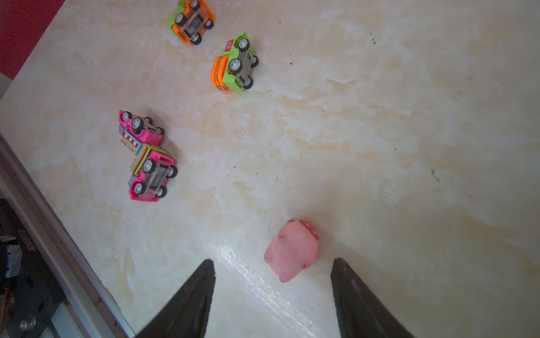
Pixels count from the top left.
If a cover slid in from the right edge of the image, would the soft pink plastic pig be hidden before or after the pink truck located at [137, 131]?
Answer: Before
To have a horizontal scan of the image reach the pink truck located at [137, 131] before the soft pink plastic pig, should it begin at the right or left edge?
Answer: Left
If the camera moved only as far as the orange truck located at [192, 19] is away, would it still fall short of the soft pink plastic pig?
Answer: No
